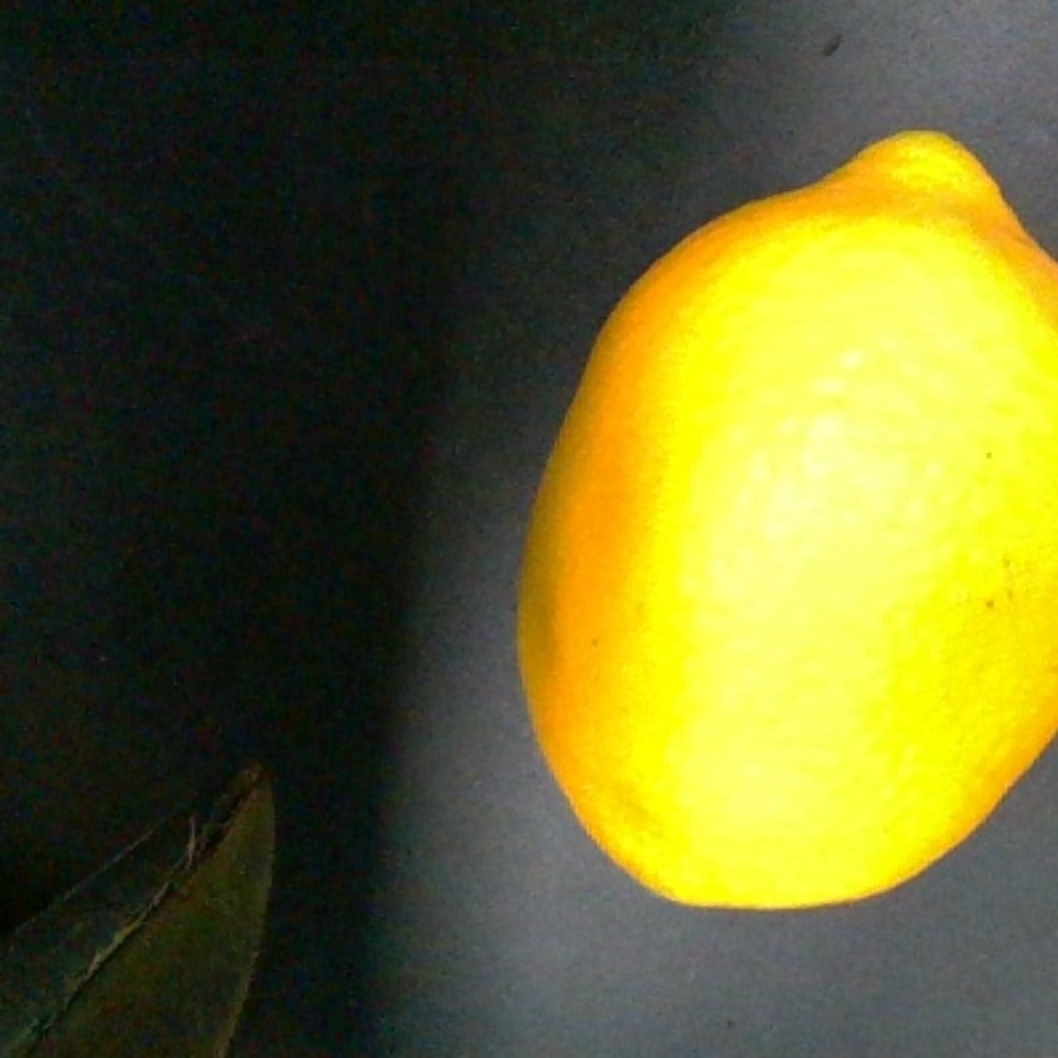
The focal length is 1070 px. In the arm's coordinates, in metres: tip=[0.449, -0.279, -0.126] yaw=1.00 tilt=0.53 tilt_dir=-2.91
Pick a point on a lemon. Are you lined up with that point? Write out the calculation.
Lemon: at (835, 531)
Going straight down, the gripper lands at: (709, 803)
Offset right in the image ≈ 0.010 m
Offset up in the image ≈ 0.027 m
Image right, in the arm's axes = (cos(yaw), sin(yaw)) = (cos(1.00), sin(1.00)) = (0.540, 0.841)
Image up, in the arm's axes = (-sin(yaw), cos(yaw)) = (-0.841, 0.540)
Move = offset right × image right + offset up × image up = 0.010 × (0.540, 0.841) + 0.027 × (-0.841, 0.540) = (-0.017, 0.023) m
Target = tip + move = (0.449, -0.279) + (-0.017, 0.023) = (0.432, -0.256) m
Distance to move = √((-0.017)² + 0.023²) = 0.029 m
Lined up (within 0.02 m)? 0.029 ≥ 0.02, so no
